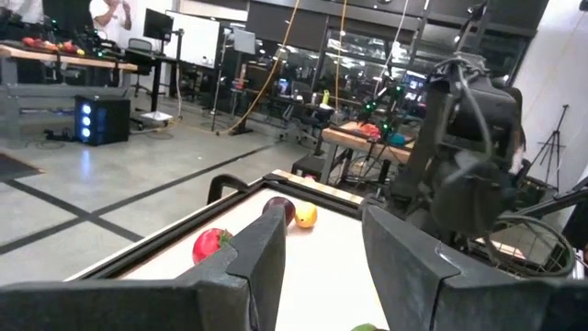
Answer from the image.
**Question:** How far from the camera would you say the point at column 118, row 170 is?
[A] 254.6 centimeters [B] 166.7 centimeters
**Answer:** [A] 254.6 centimeters

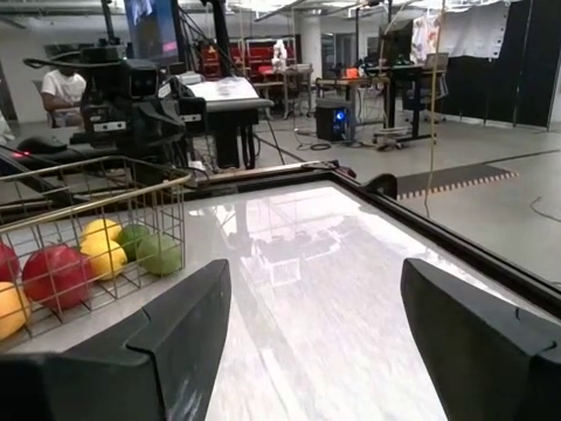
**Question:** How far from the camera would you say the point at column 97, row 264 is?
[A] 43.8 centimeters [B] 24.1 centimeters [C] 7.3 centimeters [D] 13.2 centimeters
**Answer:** [A] 43.8 centimeters

